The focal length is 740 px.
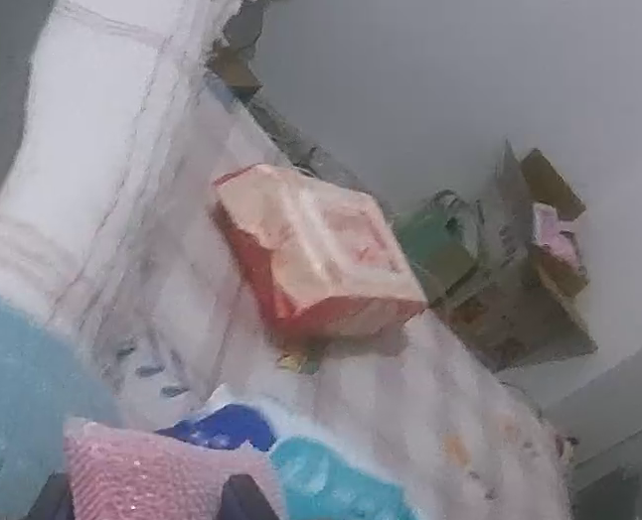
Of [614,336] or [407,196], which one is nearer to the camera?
[614,336]

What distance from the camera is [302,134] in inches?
81.13

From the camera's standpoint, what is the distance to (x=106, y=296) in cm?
29.0

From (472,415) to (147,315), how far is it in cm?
38.2

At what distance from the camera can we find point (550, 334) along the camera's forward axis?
1.927 m

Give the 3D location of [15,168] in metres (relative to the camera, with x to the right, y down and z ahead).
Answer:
(-0.125, -0.040, 0.288)

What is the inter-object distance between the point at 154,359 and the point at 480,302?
1.641 metres

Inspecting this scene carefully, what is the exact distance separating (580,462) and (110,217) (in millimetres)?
1859

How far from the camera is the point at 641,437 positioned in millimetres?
1880

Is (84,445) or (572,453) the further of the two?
(572,453)

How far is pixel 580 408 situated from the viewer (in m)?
1.839

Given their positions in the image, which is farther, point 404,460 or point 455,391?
point 455,391

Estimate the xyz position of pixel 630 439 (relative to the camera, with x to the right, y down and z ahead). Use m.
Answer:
(0.881, 0.467, 1.892)

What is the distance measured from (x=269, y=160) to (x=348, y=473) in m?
0.358

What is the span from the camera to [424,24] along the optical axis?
1889 millimetres

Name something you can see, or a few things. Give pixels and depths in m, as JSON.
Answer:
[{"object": "checked mat", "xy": [470, 417], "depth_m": 0.658}, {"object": "white rolled blanket", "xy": [122, 79], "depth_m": 0.393}, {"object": "orange wipes pack", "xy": [316, 253], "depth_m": 0.476}]

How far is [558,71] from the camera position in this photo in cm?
194.0

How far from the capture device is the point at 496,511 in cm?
59.2
